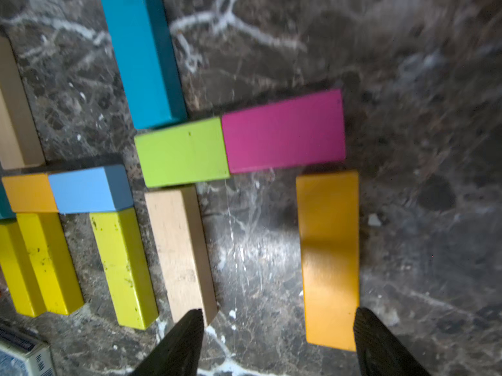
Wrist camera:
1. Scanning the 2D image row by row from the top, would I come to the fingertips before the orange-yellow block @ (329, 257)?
no
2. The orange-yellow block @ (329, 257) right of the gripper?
yes
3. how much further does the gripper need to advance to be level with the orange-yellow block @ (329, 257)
2.2 centimeters
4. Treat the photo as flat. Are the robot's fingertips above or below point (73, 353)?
above
